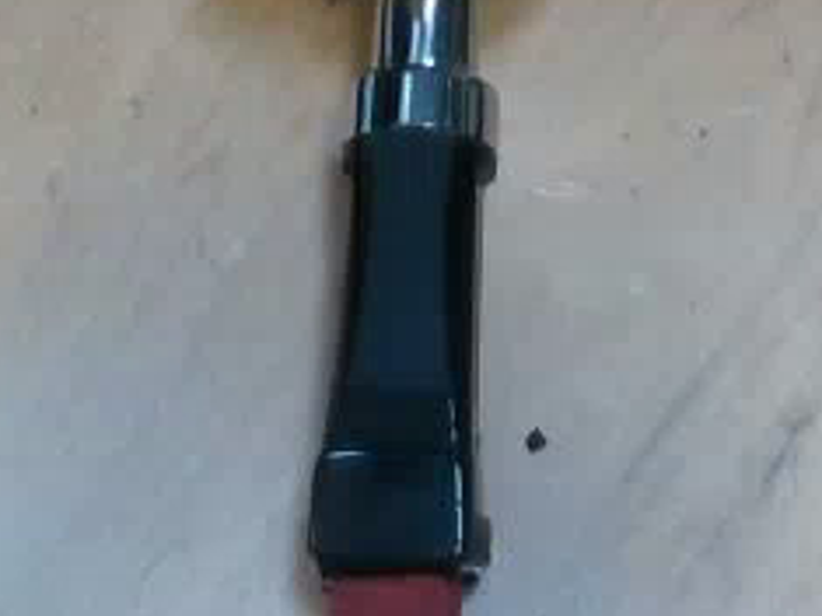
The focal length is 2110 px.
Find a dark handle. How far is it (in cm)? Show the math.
Location: (393, 484)
Edge pixels: (400, 572), (404, 128)
Size in the image = √((404 − 400)² + (572 − 128)²) = 444 px
Actual size ≈ 7.5 cm
Depth = focal length × actual size ÷ size in the image = 2110 × 7.5 ÷ 444 = 35.6 cm
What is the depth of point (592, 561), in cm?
34.7
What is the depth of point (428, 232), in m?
0.346
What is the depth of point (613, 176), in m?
0.380
